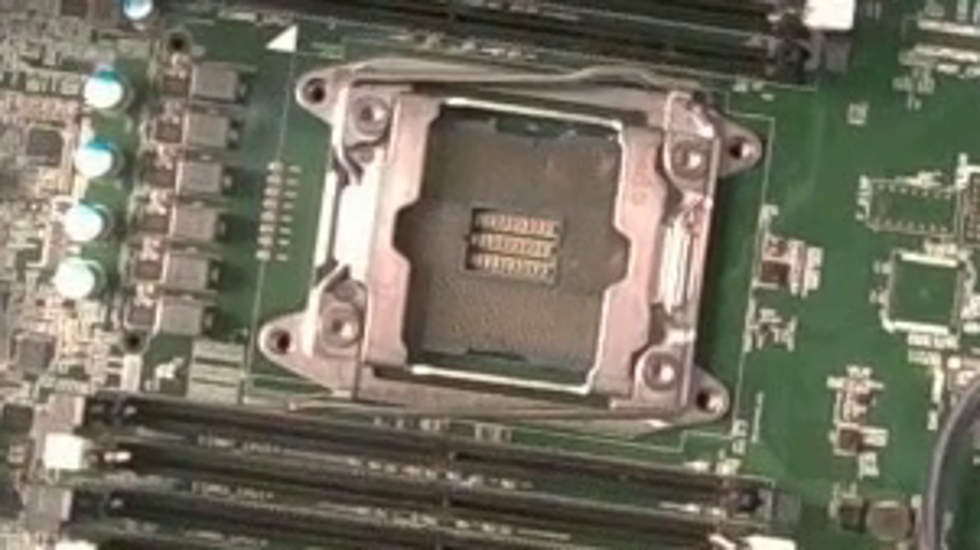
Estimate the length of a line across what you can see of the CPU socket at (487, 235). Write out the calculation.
Actual size ≈ 8.5 cm
Opposite edges: (319, 218), (704, 259)
Size in the image = √((704 - 319)² + (259 - 218)²) = 387 px
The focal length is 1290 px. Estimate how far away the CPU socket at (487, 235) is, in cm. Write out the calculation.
Distance from the camera = focal length × actual size / size in the image = 1290 × 8.5 / 387 = 28.3 cm
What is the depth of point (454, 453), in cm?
28.1
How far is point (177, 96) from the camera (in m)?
0.285
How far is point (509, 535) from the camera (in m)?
0.280
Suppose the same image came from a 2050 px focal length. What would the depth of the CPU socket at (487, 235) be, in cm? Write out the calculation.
Distance from the camera = focal length × actual size / size in the image = 2050 × 8.5 / 387 = 45.0 cm
